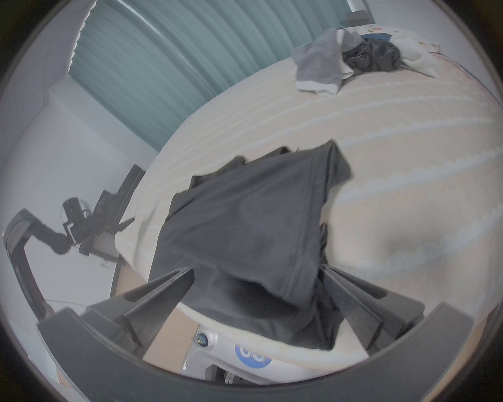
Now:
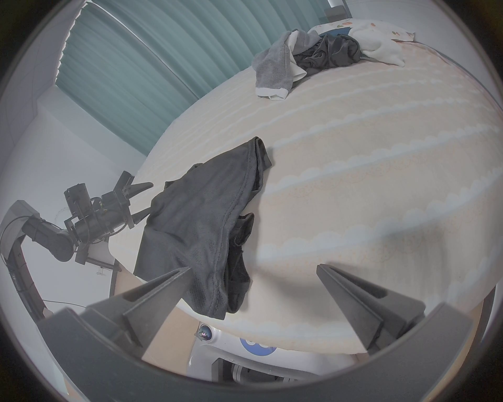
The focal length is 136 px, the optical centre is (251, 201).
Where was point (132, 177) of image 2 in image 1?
[143, 171]
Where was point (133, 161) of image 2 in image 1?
[145, 155]
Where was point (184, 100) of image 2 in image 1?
[200, 96]
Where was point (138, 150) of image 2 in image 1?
[150, 145]
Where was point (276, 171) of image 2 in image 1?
[358, 172]
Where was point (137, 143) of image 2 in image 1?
[149, 138]
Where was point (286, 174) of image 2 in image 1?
[371, 177]
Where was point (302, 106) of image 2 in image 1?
[362, 105]
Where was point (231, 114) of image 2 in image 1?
[269, 106]
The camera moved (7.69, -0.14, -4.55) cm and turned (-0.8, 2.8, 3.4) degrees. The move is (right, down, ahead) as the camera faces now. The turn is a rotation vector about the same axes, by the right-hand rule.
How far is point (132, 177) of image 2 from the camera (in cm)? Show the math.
In image 1: (143, 171)
Lens distortion: too large to triangulate
Depth ≈ 187.5 cm
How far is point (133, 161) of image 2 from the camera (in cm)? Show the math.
In image 1: (145, 155)
Lens distortion: too large to triangulate
Depth ≈ 189.3 cm
